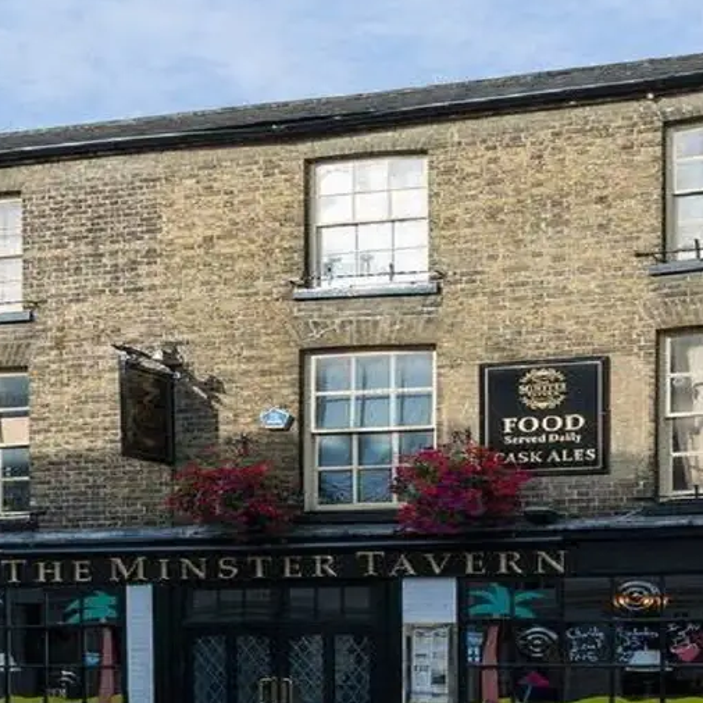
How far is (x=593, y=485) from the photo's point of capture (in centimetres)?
1890

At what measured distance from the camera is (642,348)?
18811 mm

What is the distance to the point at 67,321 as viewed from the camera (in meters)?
21.1

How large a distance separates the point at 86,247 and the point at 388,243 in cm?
349

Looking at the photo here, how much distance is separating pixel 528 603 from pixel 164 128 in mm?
6761

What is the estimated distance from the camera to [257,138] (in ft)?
67.1

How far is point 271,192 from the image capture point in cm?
2041

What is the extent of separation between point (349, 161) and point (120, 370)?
131 inches

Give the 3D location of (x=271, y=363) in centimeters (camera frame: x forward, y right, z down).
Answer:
(2017, -86, 13)

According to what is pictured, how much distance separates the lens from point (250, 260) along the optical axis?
20.4m

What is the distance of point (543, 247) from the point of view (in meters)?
19.3

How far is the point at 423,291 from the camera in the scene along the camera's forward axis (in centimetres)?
1969

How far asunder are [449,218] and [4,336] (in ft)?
17.4

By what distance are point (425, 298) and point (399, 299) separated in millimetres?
287

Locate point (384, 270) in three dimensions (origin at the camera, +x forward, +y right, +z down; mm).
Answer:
(20022, 347, -863)

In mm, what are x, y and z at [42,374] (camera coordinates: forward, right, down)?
(21101, -3454, 258)

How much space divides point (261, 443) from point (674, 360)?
4484 millimetres

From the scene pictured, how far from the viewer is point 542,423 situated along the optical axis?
19.1 m
